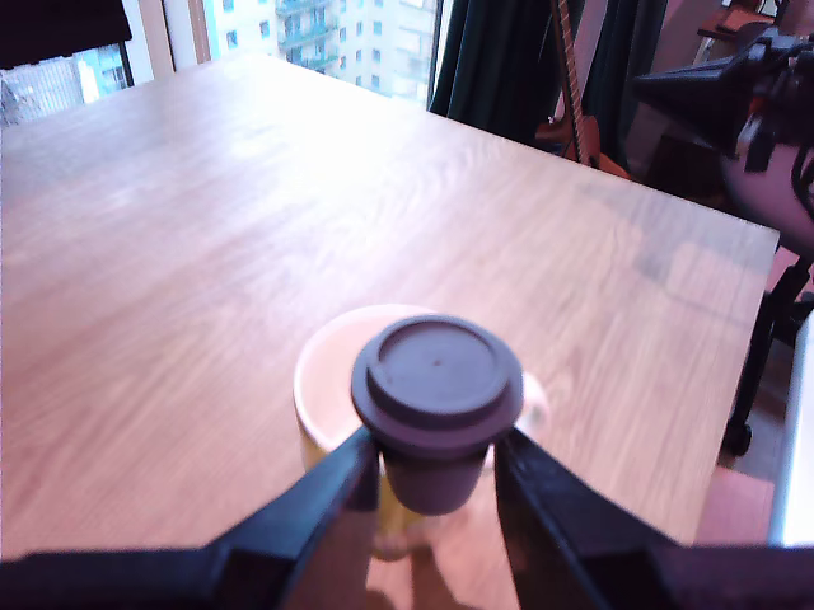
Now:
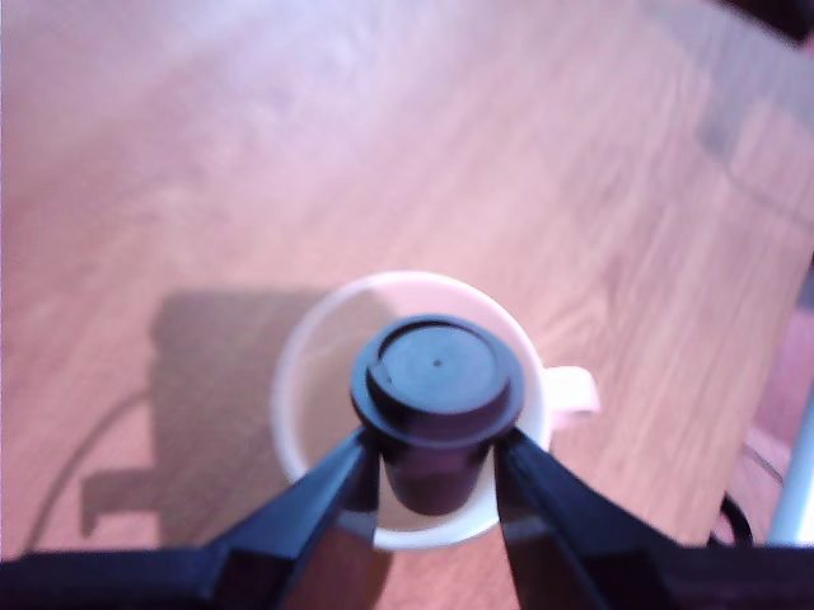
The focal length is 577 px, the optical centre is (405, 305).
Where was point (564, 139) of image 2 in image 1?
[527, 271]
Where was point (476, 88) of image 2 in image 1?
[456, 242]
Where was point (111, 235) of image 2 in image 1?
[176, 338]
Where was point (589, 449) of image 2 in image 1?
hidden
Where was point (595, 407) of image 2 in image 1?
[544, 405]
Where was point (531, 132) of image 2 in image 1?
[500, 268]
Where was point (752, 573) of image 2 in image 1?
on the gripper
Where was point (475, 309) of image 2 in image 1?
hidden
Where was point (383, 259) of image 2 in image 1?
hidden
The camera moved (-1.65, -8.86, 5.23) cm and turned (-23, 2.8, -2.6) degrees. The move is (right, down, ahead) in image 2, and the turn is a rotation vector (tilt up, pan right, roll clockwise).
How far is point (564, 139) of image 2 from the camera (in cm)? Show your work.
Match in image 1: (527, 271)
Lens distortion: small
With the camera's turn undone = (527, 271) rotated by (23, -2.8, 2.6) degrees = (517, 27)
Disparity in y = 27 − 139 = -112 px
Pixels from centre = 27 − 305 = -278 px
Depth = (focal length × move down − pixels from centre × move ahead) / disparity = (577 × (-8.86) − (-278) × 5.23) / (-112) = (-5112.22 − (-1453.94)) / (-112) = -3658.28 / (-112) = 32.7 cm
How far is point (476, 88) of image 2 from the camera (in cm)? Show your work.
Match in image 1: (456, 242)
Lens distortion: small
With the camera's turn undone = (456, 242) rotated by (23, -2.8, 2.6) degrees = (441, -15)
Disparity in y = -15 − 88 = -103 px
Pixels from centre = -15 − 305 = -320 px
Depth = (focal length × move down − pixels from centre × move ahead) / disparity = (577 × (-8.86) − (-320) × 5.23) / (-103) = (-5112.22 − (-1673.6)) / (-103) = -3438.62 / (-103) = 33.4 cm
